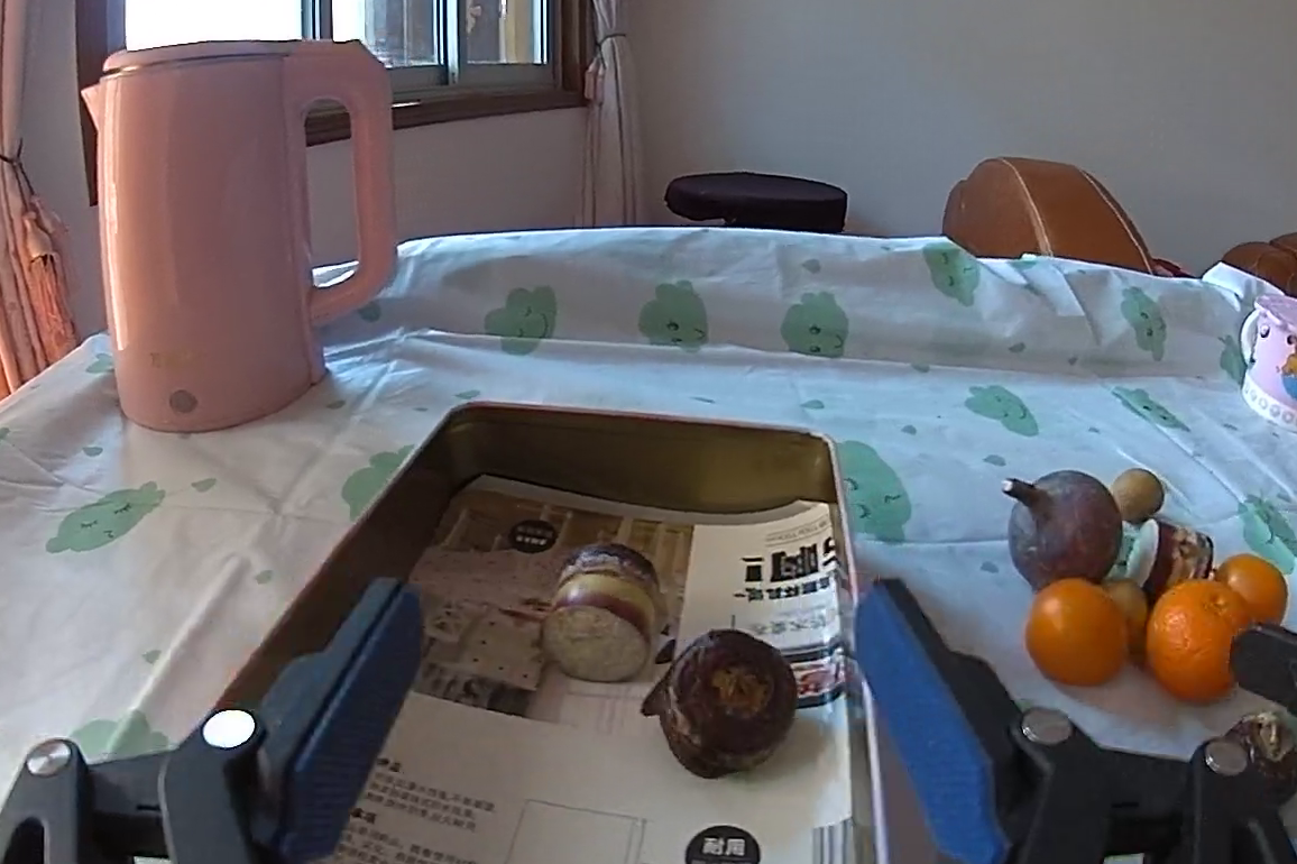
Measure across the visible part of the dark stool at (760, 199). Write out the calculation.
True span ≈ 56.9 cm
Edge pixels: (665, 193), (846, 206)
Span in pixels = √((846 − 665)² + (206 − 193)²) = 181 px
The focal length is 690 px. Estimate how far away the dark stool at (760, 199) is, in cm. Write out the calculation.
Depth = focal length × true span ÷ span in pixels = 690 × 56.9 ÷ 181 = 216.9 cm
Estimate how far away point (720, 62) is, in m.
2.315
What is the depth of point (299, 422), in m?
0.344
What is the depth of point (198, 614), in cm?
20.8
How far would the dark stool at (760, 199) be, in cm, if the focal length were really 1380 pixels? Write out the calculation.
Depth = focal length × true span ÷ span in pixels = 1380 × 56.9 ÷ 181 = 433.8 cm
